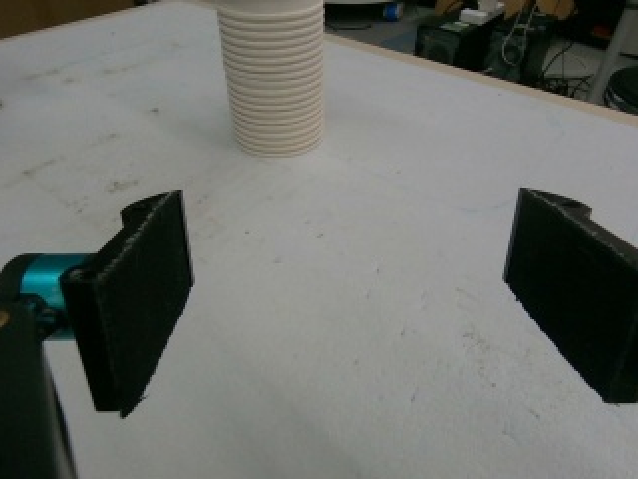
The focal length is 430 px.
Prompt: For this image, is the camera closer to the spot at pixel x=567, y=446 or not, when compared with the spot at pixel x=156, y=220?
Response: No

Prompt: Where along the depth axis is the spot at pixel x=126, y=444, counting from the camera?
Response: 16.8 centimetres

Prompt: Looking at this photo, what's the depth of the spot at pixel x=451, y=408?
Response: 17.9 centimetres

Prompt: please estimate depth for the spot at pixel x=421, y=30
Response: 156.4 centimetres

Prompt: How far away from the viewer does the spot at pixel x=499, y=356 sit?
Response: 19.7 centimetres

